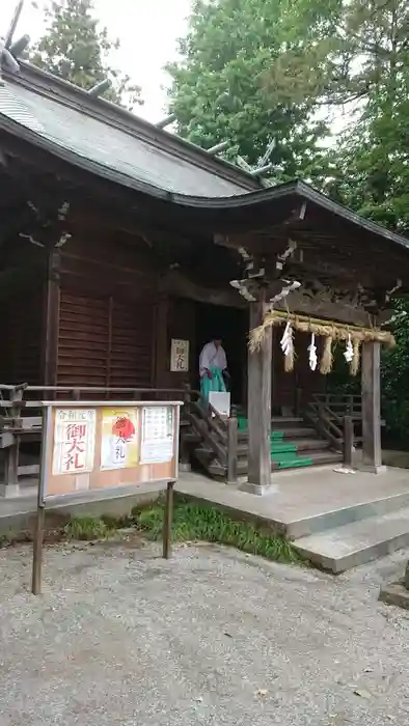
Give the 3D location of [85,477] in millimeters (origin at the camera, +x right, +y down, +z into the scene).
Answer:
(-839, 809, 3664)

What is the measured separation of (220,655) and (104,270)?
188 inches

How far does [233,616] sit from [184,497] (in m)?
2.28

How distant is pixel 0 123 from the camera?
4.23m

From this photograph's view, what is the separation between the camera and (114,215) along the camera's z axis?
606 centimetres

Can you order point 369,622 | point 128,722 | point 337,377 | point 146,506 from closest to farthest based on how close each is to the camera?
point 128,722 < point 369,622 < point 146,506 < point 337,377

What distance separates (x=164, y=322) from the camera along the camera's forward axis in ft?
23.8

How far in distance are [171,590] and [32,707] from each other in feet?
4.98

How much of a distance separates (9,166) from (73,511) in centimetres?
331

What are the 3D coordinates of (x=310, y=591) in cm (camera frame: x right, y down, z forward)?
(80, 172, 390)

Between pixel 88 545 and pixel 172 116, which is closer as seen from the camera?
pixel 88 545

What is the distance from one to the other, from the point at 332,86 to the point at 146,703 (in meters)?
12.2

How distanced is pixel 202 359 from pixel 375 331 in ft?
8.49

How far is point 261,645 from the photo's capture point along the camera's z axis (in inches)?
118

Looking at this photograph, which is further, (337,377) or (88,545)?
(337,377)

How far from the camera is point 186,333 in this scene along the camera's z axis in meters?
7.75

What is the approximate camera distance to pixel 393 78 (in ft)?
32.0

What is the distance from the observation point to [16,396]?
493cm

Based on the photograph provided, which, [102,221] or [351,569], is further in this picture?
[102,221]

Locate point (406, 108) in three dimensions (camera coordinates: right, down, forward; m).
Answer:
(3.67, -4.63, 9.45)

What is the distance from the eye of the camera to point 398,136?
1025 centimetres

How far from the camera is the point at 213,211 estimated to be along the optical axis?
17.9 feet

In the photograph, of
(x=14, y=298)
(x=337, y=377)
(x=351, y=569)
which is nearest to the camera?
(x=351, y=569)
